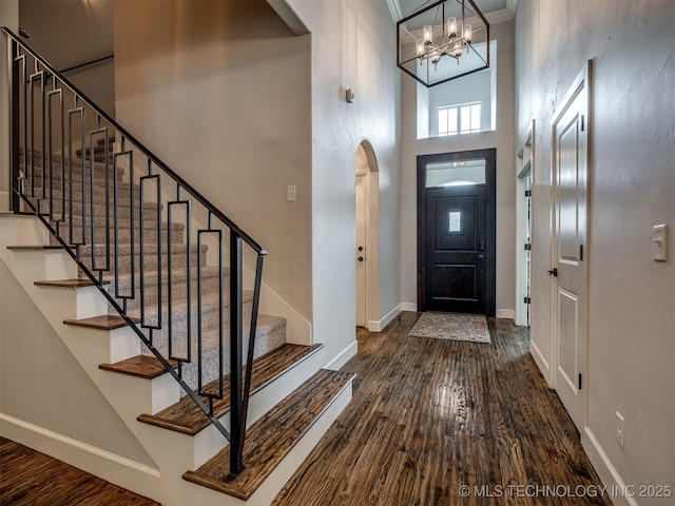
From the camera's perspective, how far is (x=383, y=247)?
459 cm

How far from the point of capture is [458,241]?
5449 millimetres

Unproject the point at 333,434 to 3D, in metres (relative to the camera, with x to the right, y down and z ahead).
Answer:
(-0.02, 1.11, 2.08)

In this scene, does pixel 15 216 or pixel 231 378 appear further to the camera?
pixel 15 216

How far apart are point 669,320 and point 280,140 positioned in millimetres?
2420

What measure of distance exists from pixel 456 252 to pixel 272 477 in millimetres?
4606

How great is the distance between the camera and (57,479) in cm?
175

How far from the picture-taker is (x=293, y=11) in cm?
234

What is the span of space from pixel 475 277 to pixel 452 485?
4.10m

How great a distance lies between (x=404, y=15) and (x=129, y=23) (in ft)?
12.5

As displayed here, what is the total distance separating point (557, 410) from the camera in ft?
7.72

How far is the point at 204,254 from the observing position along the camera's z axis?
9.91 ft

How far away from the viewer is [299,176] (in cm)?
259

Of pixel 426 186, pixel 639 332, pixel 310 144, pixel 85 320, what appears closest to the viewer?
pixel 639 332

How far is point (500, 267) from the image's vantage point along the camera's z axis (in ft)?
17.0

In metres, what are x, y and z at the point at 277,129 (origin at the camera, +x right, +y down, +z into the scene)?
(-0.46, -0.96, 2.65)

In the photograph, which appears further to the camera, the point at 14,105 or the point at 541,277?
the point at 541,277

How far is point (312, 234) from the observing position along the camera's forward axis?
8.54ft

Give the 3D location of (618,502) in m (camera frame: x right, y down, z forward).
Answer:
(1.21, 1.07, 1.47)

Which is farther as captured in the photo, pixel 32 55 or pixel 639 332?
pixel 32 55

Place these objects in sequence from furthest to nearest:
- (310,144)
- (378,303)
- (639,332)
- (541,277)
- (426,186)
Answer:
(426,186) > (378,303) > (541,277) > (310,144) > (639,332)

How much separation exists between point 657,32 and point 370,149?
2.95 metres

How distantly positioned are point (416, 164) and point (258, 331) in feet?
13.9
